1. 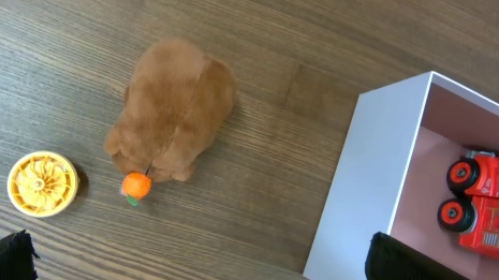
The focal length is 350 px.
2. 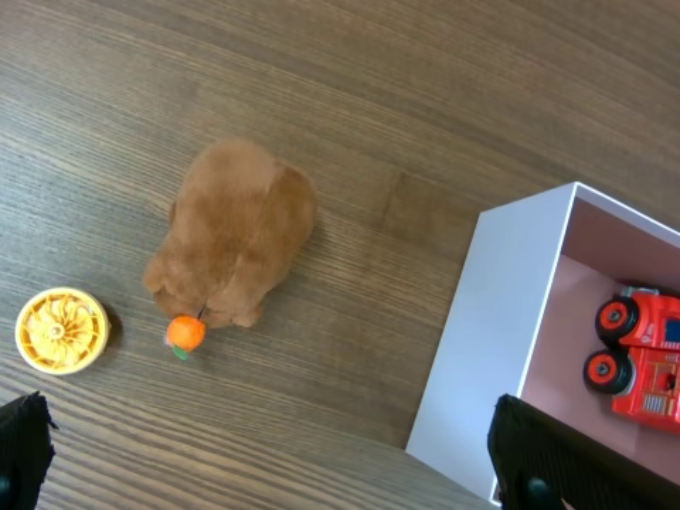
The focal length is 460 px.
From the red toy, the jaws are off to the left as seen in the photo.
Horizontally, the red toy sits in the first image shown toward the right.
